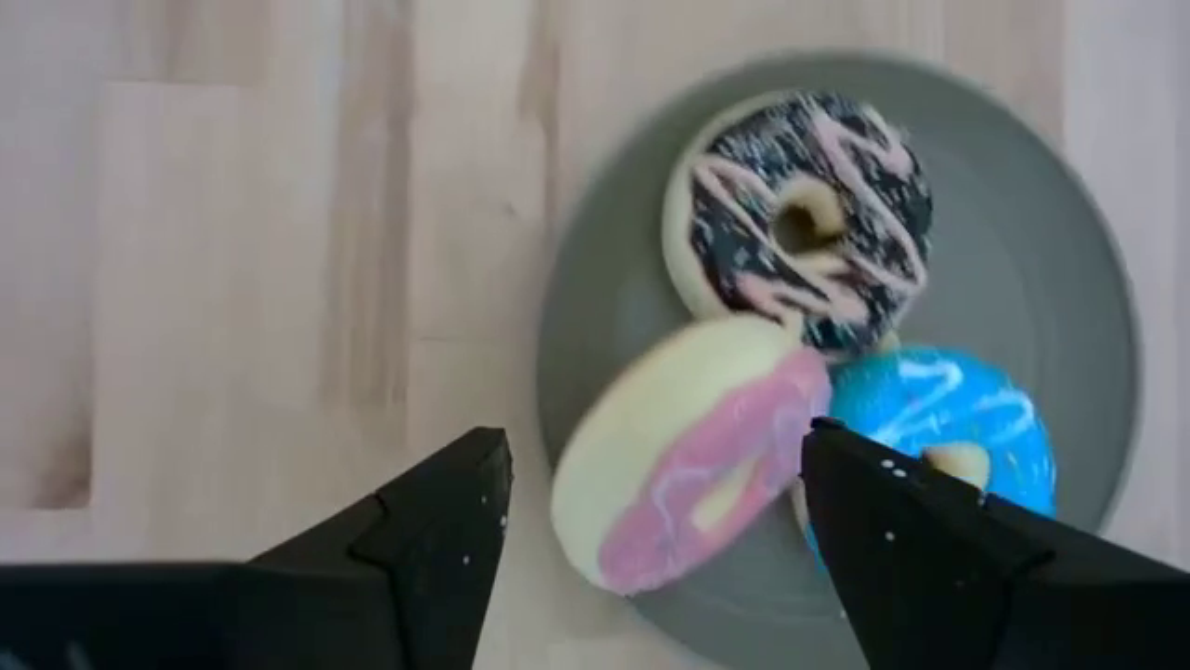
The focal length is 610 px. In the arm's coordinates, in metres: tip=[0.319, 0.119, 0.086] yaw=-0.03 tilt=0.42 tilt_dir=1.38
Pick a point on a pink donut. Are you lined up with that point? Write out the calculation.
Pink donut: pixel (688, 473)
Going straight down, the gripper lands at: (635, 425)
Error right in the image: about 0.012 m
Error up in the image: about -0.011 m
Image right, in the arm's axes = (cos(yaw), sin(yaw)) = (cos(-0.03), sin(-0.03)) = (1.000, -0.030)
Image up, in the arm's axes = (-sin(yaw), cos(yaw)) = (0.030, 1.000)
Move = error right * image right + error up * image up = 0.012 * (1.000, -0.030) + (-0.011) * (0.030, 1.000) = (0.012, -0.011) m
Goal = tip + move = (0.319, 0.119) + (0.012, -0.011) = (0.331, 0.108) m
Distance to move = sqrt(0.012^2 + (-0.011)^2) = 0.016 m
Lined up (within 0.02 m)? 0.016 < 0.02, so yes
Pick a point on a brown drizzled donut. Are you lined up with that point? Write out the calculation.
Brown drizzled donut: pixel (800, 213)
Going straight down, the gripper lands at: (635, 425)
Error right in the image: about 0.052 m
Error up in the image: about 0.059 m
Image right, in the arm's axes = (cos(yaw), sin(yaw)) = (cos(-0.03), sin(-0.03)) = (1.000, -0.030)
Image up, in the arm's axes = (-sin(yaw), cos(yaw)) = (0.030, 1.000)
Move = error right * image right + error up * image up = 0.052 * (1.000, -0.030) + 0.059 * (0.030, 1.000) = (0.054, 0.057) m
Goal = tip + move = (0.319, 0.119) + (0.054, 0.057) = (0.373, 0.176) m
Distance to move = sqrt(0.054^2 + 0.057^2) = 0.079 m
Lined up (within 0.02 m)? 0.079 >= 0.02, so no
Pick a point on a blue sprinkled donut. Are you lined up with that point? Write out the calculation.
Blue sprinkled donut: pixel (939, 447)
Going straight down, the gripper lands at: (635, 425)
Error right in the image: about 0.088 m
Error up in the image: about -0.008 m
Image right, in the arm's axes = (cos(yaw), sin(yaw)) = (cos(-0.03), sin(-0.03)) = (1.000, -0.030)
Image up, in the arm's axes = (-sin(yaw), cos(yaw)) = (0.030, 1.000)
Move = error right * image right + error up * image up = 0.088 * (1.000, -0.030) + (-0.008) * (0.030, 1.000) = (0.088, -0.011) m
Goal = tip + move = (0.319, 0.119) + (0.088, -0.011) = (0.407, 0.108) m
Distance to move = sqrt(0.088^2 + (-0.011)^2) = 0.089 m
Lined up (within 0.02 m)? 0.089 >= 0.02, so no
